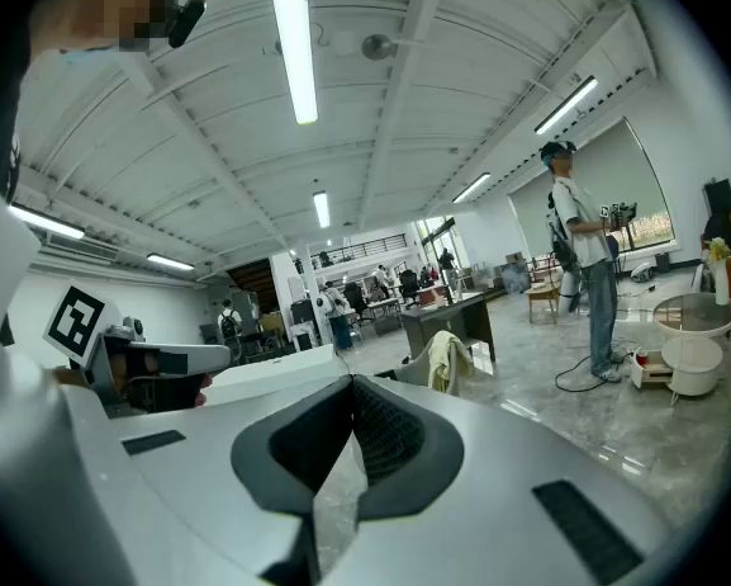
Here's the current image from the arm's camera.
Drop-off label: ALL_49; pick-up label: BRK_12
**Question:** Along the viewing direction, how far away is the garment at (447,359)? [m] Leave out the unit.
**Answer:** 0.7

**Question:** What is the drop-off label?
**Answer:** The drop-off label is ALL_49.

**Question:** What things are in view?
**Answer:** In view are gripper jaws, a black and white square marker, a desk, a chair with a pale yellow cloth, a round table, ceiling lights, a large window and several people.

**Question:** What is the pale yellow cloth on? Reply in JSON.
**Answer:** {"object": "pale yellow cloth", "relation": "on", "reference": "chair"}

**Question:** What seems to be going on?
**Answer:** People with backpacks and hand-held devices seem to be working in a large room, perhaps recording demonstrations with grippers.

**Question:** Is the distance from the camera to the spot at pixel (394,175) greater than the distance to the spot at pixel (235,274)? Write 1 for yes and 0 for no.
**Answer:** 0

